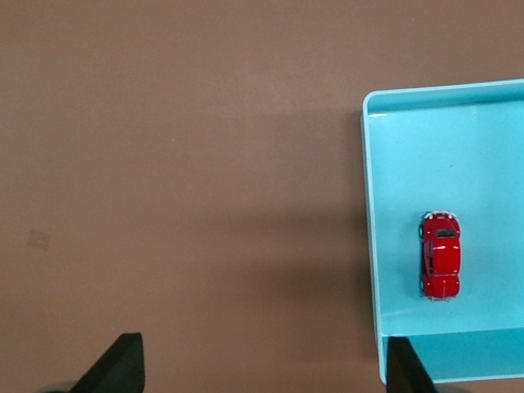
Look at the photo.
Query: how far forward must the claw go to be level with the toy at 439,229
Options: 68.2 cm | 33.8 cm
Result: 33.8 cm
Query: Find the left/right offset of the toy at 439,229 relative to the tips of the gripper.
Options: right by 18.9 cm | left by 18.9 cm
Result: right by 18.9 cm
